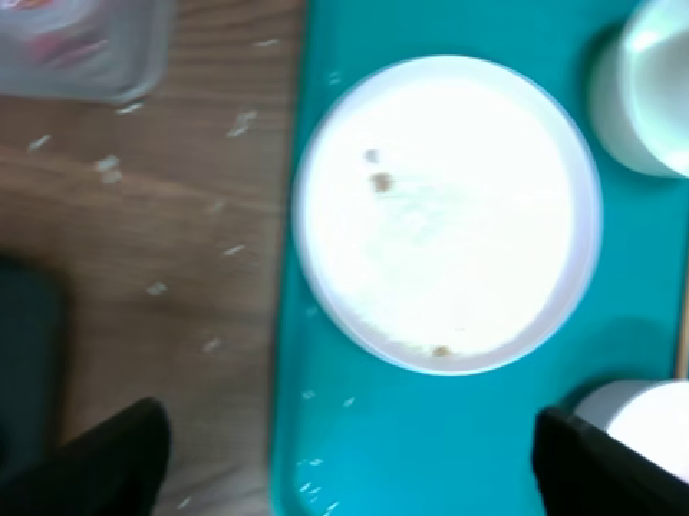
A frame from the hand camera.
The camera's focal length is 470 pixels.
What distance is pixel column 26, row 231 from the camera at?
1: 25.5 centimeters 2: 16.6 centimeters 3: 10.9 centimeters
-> 1
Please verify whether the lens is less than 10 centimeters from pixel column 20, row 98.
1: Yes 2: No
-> 2
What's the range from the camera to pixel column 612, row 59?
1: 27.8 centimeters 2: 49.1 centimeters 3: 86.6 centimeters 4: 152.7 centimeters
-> 1
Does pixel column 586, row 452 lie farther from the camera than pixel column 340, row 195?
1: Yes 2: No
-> 2
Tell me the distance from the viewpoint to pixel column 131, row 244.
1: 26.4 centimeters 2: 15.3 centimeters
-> 1
